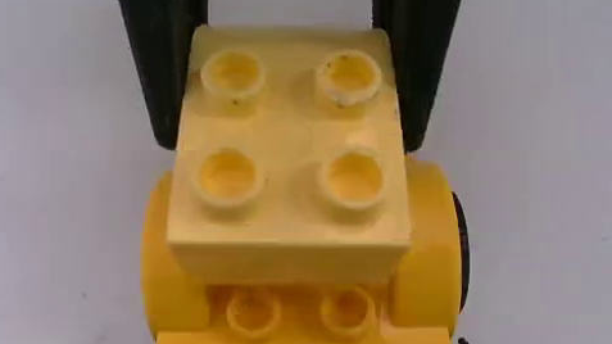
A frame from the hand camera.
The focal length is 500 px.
Question: What's the depth of the yellow block located at (x=289, y=194) in this frame?
Answer: 0.067 m

Question: How much jaw opening does the yellow block located at (x=289, y=194) require?
Answer: 0.031 m

